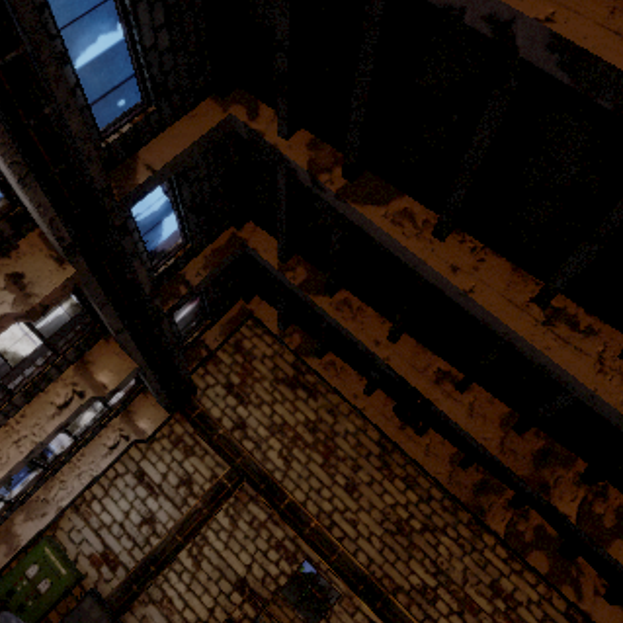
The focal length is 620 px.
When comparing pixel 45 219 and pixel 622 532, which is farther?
pixel 622 532

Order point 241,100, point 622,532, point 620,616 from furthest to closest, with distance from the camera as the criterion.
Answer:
point 620,616
point 622,532
point 241,100

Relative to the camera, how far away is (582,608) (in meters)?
15.9

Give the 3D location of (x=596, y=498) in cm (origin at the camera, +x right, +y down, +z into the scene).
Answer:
(540, 348, 1260)

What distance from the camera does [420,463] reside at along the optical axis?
55.6 ft

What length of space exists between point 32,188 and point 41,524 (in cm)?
1158

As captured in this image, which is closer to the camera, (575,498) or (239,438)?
(575,498)

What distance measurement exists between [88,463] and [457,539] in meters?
9.66

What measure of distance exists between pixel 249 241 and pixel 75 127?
7.51 metres

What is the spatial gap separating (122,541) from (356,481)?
20.2 feet

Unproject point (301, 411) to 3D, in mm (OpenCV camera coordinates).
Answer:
(-313, 2665, 17728)

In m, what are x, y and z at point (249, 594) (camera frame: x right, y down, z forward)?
(-1.57, 6.79, 15.98)

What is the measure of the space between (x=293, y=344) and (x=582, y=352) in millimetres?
10096

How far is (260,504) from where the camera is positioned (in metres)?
16.8

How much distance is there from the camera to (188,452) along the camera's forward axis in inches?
675

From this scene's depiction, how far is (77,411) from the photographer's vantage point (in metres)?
12.8

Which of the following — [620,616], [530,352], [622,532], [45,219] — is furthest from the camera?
[620,616]

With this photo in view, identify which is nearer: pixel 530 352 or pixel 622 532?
pixel 530 352

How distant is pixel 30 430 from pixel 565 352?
9.97 metres

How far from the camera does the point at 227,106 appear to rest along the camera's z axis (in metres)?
10.2

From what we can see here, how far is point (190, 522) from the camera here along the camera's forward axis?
53.9 feet

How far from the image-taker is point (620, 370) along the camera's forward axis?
28.9 feet

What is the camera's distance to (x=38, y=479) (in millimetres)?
15854
